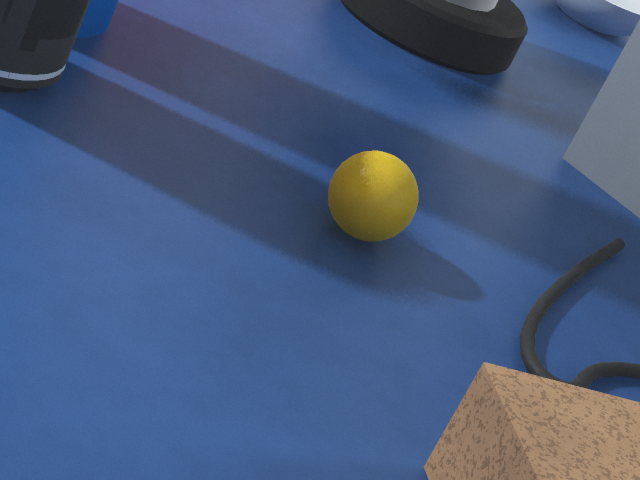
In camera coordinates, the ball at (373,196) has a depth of 70.1cm.
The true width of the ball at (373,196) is 4.2cm.
